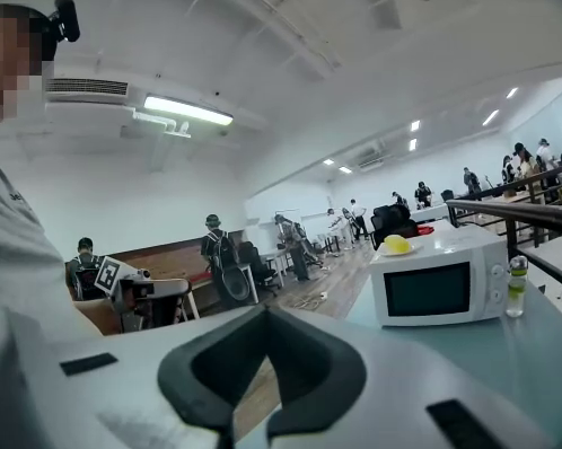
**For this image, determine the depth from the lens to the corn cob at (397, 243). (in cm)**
Somewhere near 50 cm.

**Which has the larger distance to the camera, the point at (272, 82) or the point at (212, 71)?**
The more distant is the point at (272, 82).

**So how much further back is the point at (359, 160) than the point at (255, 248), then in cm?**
176 cm, approximately.

